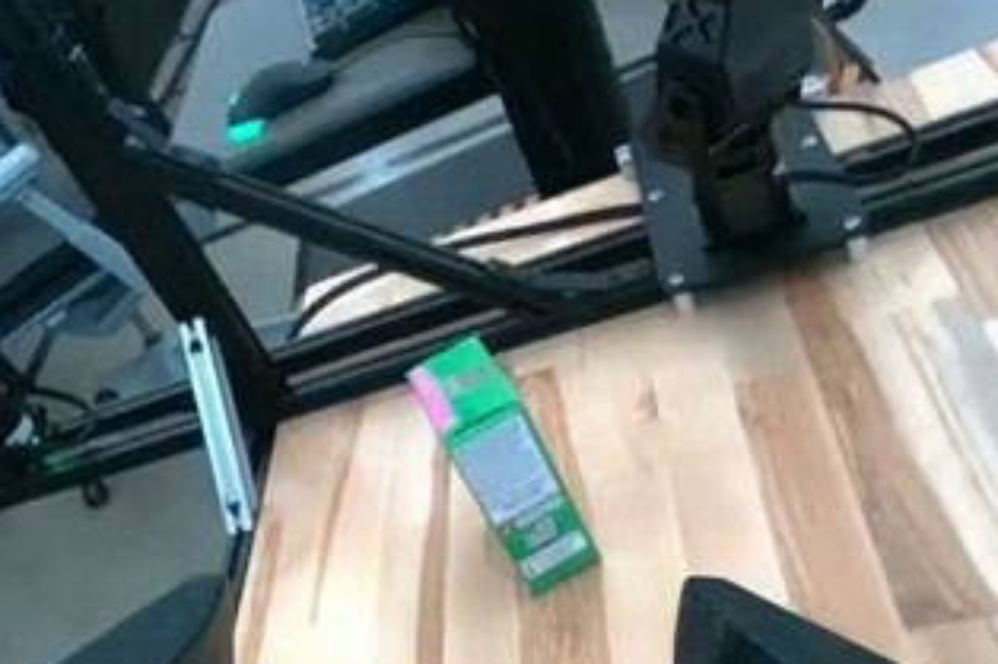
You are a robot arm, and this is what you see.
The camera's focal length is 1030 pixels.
How wide is the green box at (468, 395) from the gripper's point of view in centimetres? 4.1
I'd like the distance from the camera to the green box at (468, 395). Answer in centimetres. 51.0
Before I go further, how long is the green box at (468, 395) in centimetres? 13.6
